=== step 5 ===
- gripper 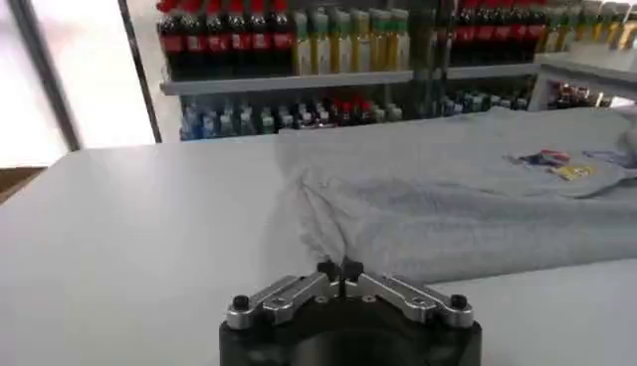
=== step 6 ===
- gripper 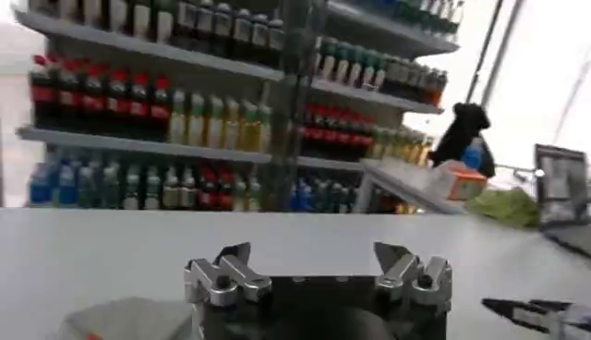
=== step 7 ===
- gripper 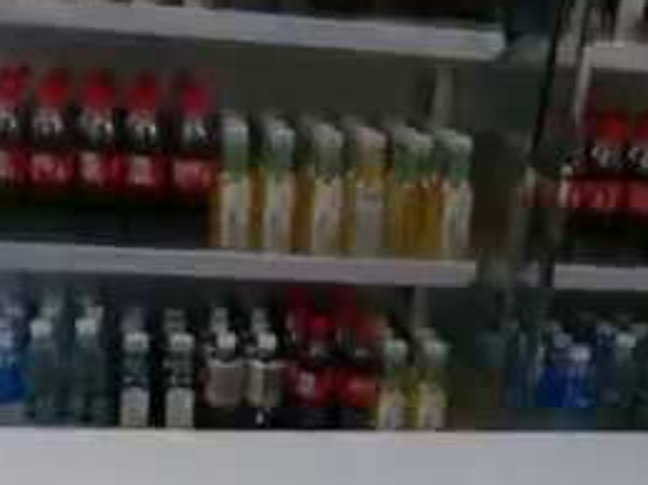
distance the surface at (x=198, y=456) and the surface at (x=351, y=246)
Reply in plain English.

As the crow flies, the surface at (x=198, y=456) to the surface at (x=351, y=246) is 84.0 centimeters.

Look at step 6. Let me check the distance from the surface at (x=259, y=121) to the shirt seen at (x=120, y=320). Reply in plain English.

The surface at (x=259, y=121) and the shirt seen at (x=120, y=320) sit about 108.5 centimeters from each other.

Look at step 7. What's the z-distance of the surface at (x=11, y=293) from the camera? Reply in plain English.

Measured from the camera, the surface at (x=11, y=293) is 140.4 centimeters away.

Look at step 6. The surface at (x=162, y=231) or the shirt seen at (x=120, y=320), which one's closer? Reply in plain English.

Weighing the shirt seen at (x=120, y=320) against the surface at (x=162, y=231) for camera distance, the nearer is the shirt seen at (x=120, y=320).

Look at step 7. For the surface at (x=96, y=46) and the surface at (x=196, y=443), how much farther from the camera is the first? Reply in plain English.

How much farther the surface at (x=96, y=46) is than the surface at (x=196, y=443) from the camera: 94.7 centimeters.

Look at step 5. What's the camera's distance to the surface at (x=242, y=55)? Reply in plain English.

Judging by eye, the surface at (x=242, y=55) is 104.2 centimeters from the camera.

